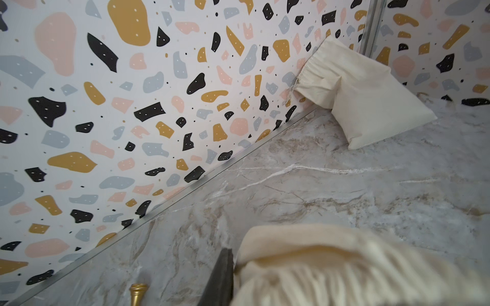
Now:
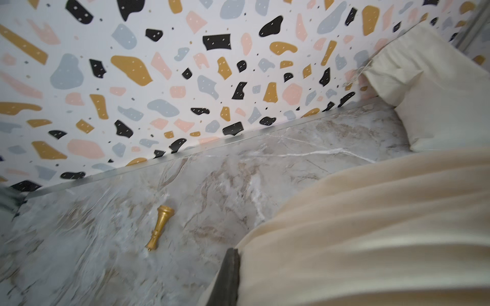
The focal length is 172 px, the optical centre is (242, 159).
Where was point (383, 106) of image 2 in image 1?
[323, 111]
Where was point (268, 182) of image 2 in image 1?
[233, 220]
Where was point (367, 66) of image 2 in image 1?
[296, 84]
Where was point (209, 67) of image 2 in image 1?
[150, 133]
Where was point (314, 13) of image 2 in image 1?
[231, 61]
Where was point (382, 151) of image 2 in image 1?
[328, 156]
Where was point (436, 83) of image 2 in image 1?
[351, 86]
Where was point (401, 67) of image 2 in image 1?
[324, 77]
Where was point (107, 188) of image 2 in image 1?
[79, 278]
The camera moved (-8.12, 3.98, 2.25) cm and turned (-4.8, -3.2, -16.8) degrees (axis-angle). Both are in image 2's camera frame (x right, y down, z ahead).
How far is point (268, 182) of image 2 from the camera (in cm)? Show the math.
In image 1: (233, 220)
Lens distortion: small
Corrected for the turn = (233, 220) rotated by (4.8, 3.2, 16.8) degrees = (228, 201)
Disparity in x = 228 - 268 = -40 px
Pixels from centre = 228 - 242 = -14 px
Depth = (focal length · move right - pixels from centre · move ahead) / disparity = (172 · (-8.12) - (-14) · 2.25) / (-40) = (-1396.64 - (-31.5)) / (-40) = -1365.14 / (-40) = 34.1 cm
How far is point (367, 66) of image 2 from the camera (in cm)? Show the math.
In image 1: (296, 84)
Lens distortion: small, but non-square pixels can throw off triangulation
Estimated depth ≈ 42.4 cm
